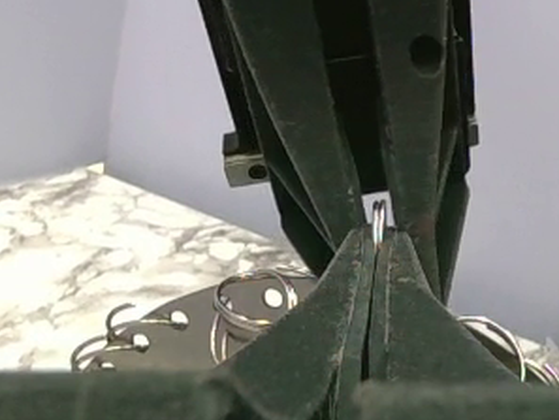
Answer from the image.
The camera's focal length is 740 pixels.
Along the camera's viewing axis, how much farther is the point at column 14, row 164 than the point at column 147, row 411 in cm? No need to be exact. 94
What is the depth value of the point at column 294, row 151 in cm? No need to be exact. 18
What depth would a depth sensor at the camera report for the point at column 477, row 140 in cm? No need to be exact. 22
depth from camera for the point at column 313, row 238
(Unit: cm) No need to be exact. 21
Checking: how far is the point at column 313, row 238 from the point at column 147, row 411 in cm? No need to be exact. 17
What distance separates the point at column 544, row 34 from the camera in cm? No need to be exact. 78
